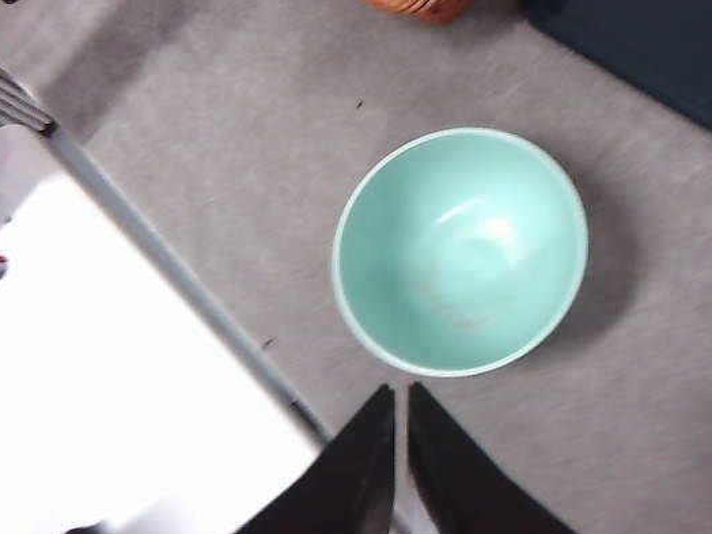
Looking at this photo, what's the depth of the bowl at (x=459, y=249)? Round it. Write numbers in words.
Answer:
thirty-four centimetres
Depth reading at pixel (x=147, y=26)? Round it. Write numbers in words.
Answer:
forty-seven centimetres
Estimate the camera's range to pixel (x=459, y=190). Round it. Write numbers in words.
Answer:
thirty-three centimetres
Pixel (x=610, y=283) is how far from the camera? Round it. Write numbers in words.
Answer:
thirty-one centimetres
So how far is pixel (x=610, y=283) from the bowl at (x=459, y=249)? Round it. Write numbers in words.
Answer:
eight centimetres
